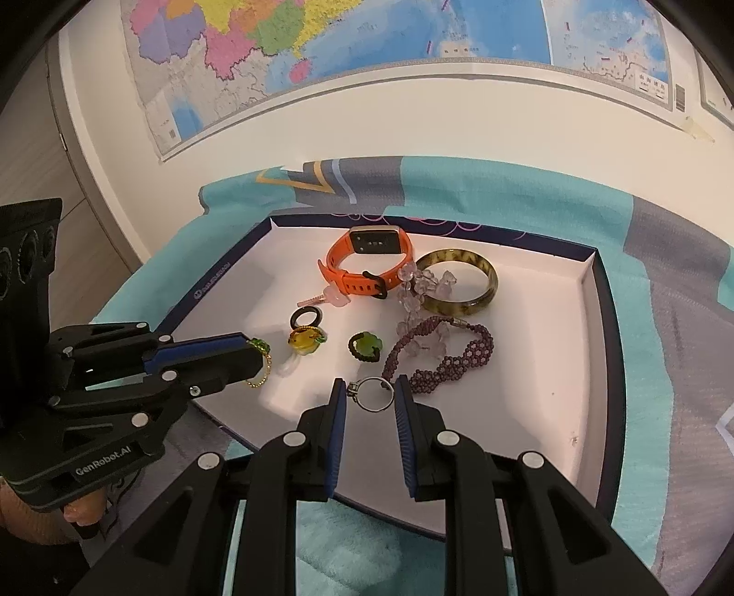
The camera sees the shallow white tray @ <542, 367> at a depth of five inches.
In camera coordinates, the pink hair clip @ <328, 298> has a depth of eight inches.
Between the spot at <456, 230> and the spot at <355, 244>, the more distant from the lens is the spot at <355, 244>.
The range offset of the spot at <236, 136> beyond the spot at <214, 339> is nine inches.
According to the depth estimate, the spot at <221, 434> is six inches from the camera.
